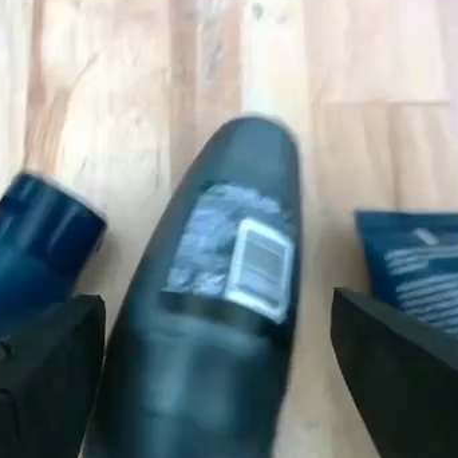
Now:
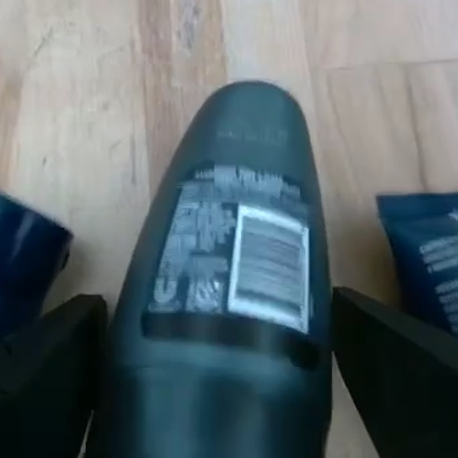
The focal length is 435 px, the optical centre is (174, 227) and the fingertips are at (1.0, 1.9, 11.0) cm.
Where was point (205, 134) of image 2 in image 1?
[216, 157]
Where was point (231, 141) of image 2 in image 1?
[236, 165]
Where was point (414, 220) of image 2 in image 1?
[384, 232]
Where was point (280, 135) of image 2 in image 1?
[276, 166]
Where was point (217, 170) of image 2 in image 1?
[225, 188]
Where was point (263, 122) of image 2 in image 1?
[263, 153]
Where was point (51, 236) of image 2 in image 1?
[90, 224]
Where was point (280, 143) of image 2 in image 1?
[276, 172]
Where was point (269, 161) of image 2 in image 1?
[267, 185]
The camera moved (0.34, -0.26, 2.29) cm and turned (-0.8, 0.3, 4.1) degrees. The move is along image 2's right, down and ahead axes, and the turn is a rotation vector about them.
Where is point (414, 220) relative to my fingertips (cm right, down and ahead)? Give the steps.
Match in image 1: (384, 232)
Lens distortion: small
Without the rotation = (384, 232) rotated by (0.8, -0.3, -4.1) degrees = (381, 211)
Disparity in x = 381 - 414 = -33 px
Pixels from centre = 381 - 174 = 207 px
Depth = (focal length · move right - pixels from centre · move ahead) / disparity = (435 · 0.34 - 207 · 2.29) / (-33) = (147.9 - 474.03) / (-33) = -326.13 / (-33) = 9.9 cm
Right of the camera = (x - centre x) · depth / focal length = (414 - 174) · 9.9 / 435 = 5.5 cm
Down from the camera = (y - centre y) · depth / focal length = (220 - 227) · 9.9 / 435 = -0.2 cm
From the fingertips = (right, down, depth) - fingertips = (5.5, -0.2, 9.9) - (1.0, 1.9, 11.0) = (4.5, -2.1, -1.1) cm
Between the fingers? no
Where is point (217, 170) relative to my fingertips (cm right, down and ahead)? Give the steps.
Match in image 1: (225, 188)
Lens distortion: small
Without the rotation = (225, 188) rotated by (0.8, -0.3, -4.1) degrees = (220, 178)
Disparity in y = 178 - 170 = 8 px, too small to triangulate
Depth ≈ 9.0 cm
Right of the camera = (x - centre x) · depth / focal length = (217 - 174) · 9.0 / 435 = 0.9 cm
Down from the camera = (y - centre y) · depth / focal length = (170 - 227) · 9.0 / 435 = -1.2 cm
From the fingertips = (right, down, depth) - fingertips = (0.9, -1.2, 9.0) - (1.0, 1.9, 11.0) = (-0.1, -3.1, -2.0) cm
Between the fingers? no
